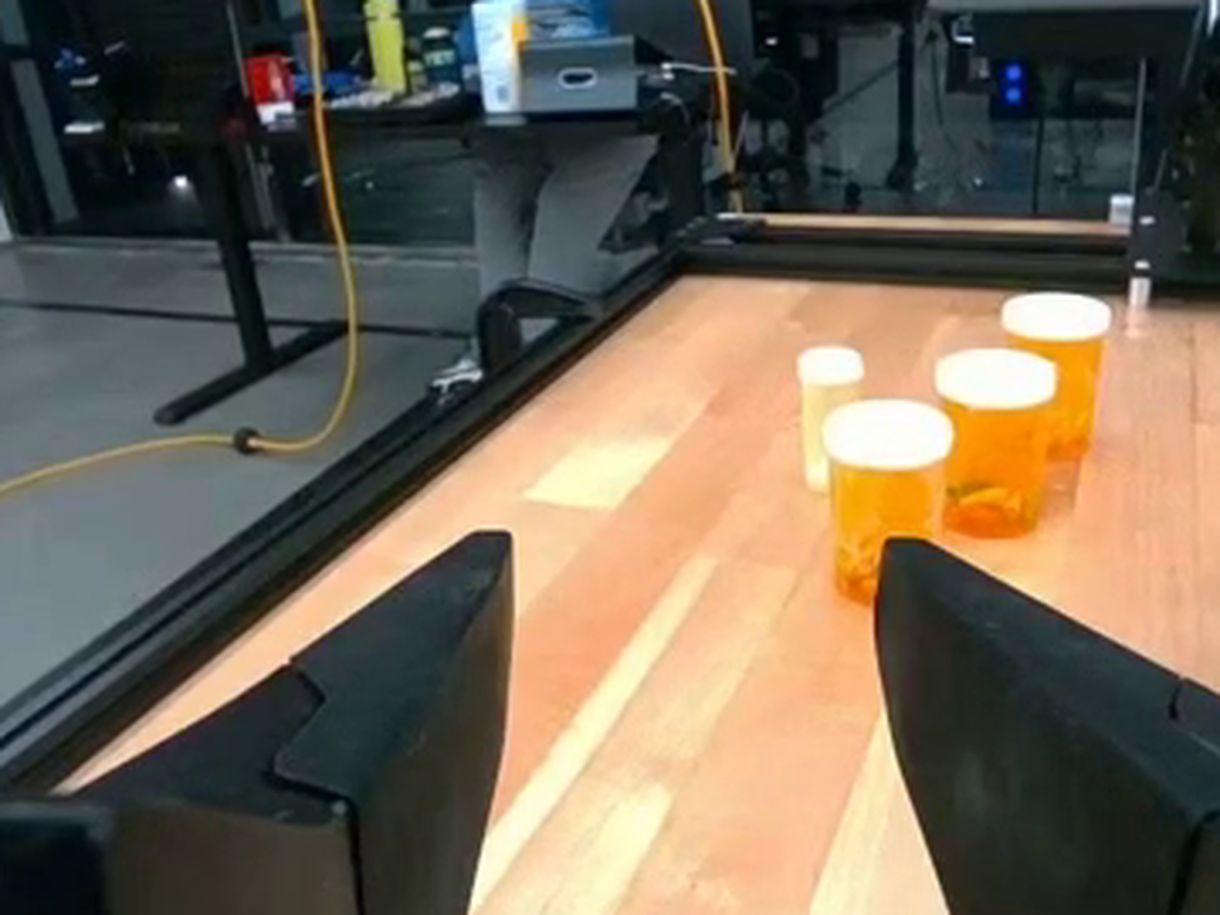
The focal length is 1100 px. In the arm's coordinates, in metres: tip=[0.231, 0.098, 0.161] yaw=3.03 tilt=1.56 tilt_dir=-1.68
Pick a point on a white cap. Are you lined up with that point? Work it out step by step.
White cap: pixel (994, 377)
Going straight down, the gripper lands: below the image
Error right in the image ≈ 0.136 m
Error up in the image ≈ 0.308 m
Image right, in the arm's axes = (cos(yaw), sin(yaw)) = (cos(3.03), sin(3.03)) = (-0.994, 0.111)
Image up, in the arm's axes = (-sin(yaw), cos(yaw)) = (-0.111, -0.994)
Move = error right · image right + error up · image up = 0.136 · (-0.994, 0.111) + 0.308 · (-0.111, -0.994) = (-0.169, -0.291) m
Target = tip + move = (0.231, 0.098) + (-0.169, -0.291) = (0.062, -0.193) m
Distance to move = √((-0.169)² + (-0.291)²) = 0.337 m
Lined up (within 0.02 m)? 0.337 ≥ 0.02, so no
